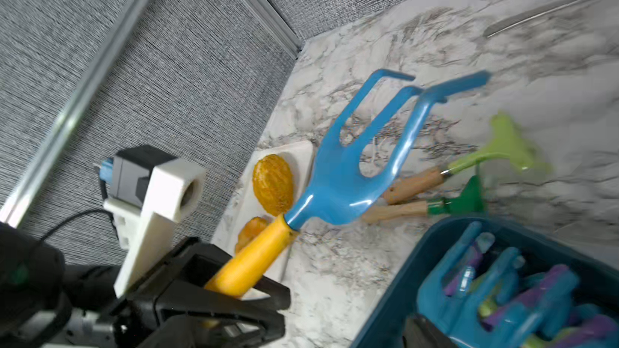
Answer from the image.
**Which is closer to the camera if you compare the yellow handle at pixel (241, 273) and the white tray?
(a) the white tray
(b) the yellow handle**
(b)

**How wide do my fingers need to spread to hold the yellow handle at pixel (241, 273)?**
22 millimeters.

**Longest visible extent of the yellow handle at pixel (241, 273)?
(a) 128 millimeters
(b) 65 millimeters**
(b)

